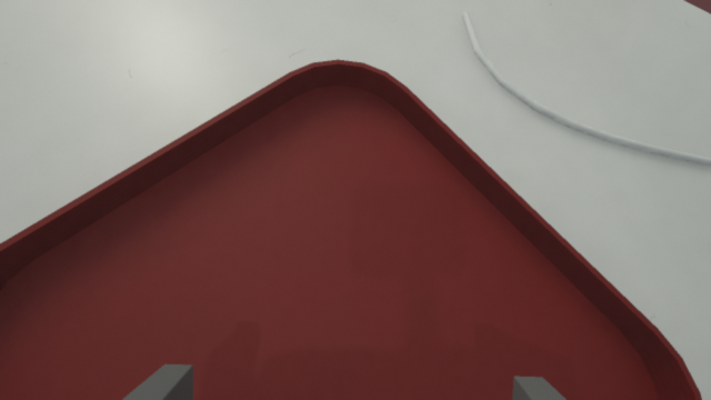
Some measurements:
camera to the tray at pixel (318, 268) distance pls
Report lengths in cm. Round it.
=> 16 centimetres
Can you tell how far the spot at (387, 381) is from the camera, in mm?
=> 143 millimetres
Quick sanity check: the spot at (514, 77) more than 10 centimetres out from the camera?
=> yep
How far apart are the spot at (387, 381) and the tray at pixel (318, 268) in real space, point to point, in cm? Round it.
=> 6 centimetres
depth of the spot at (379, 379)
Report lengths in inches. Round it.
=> 6 inches
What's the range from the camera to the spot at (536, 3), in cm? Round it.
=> 24 centimetres
